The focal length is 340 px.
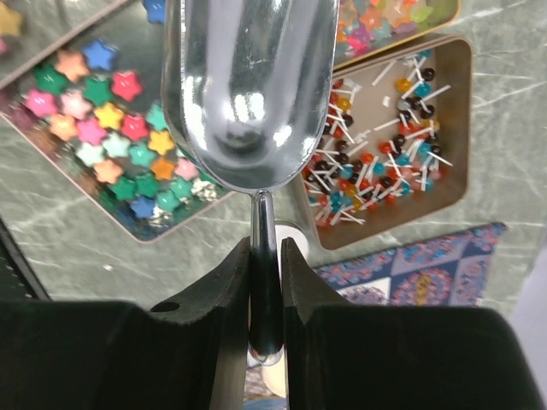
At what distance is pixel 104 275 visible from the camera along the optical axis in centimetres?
38.8

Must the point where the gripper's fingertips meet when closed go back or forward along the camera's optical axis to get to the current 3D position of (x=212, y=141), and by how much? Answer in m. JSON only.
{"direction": "back", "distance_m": 0.048}

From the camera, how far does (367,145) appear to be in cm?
38.1

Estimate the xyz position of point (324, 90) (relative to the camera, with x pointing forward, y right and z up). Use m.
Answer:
(0.115, 0.015, 0.039)

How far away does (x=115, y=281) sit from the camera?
0.395 m

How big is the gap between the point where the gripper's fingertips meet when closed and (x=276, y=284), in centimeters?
3.5

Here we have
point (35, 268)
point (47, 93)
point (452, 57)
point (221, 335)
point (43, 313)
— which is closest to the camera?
point (43, 313)

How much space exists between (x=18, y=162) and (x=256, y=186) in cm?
30.9

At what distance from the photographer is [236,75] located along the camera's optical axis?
0.101m

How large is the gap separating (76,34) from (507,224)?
58.9cm

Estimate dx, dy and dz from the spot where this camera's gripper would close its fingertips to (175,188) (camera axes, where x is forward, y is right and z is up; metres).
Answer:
(0.191, -0.100, 0.034)

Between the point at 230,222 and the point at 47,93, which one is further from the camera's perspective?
the point at 230,222

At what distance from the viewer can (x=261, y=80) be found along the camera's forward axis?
0.343ft

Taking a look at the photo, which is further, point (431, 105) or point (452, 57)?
point (431, 105)

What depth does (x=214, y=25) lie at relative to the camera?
0.095 meters

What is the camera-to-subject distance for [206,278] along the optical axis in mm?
96

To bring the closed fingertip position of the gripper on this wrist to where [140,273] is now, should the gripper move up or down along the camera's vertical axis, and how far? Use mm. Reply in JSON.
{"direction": "down", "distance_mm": 65}

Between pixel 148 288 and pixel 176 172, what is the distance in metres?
0.166

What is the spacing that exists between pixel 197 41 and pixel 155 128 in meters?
0.232

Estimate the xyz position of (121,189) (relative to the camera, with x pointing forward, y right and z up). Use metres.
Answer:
(0.323, -0.153, 0.014)

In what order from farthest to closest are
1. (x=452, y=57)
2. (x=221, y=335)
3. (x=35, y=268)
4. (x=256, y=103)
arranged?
(x=35, y=268) > (x=452, y=57) > (x=256, y=103) > (x=221, y=335)

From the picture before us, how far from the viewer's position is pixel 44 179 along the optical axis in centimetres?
32.2

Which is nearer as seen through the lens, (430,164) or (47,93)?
(47,93)

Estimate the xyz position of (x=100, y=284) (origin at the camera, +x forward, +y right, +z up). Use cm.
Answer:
(39.2, -21.1, -9.4)

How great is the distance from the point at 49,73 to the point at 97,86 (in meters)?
0.035

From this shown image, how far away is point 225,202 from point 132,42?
0.178 metres

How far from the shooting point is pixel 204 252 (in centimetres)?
40.5
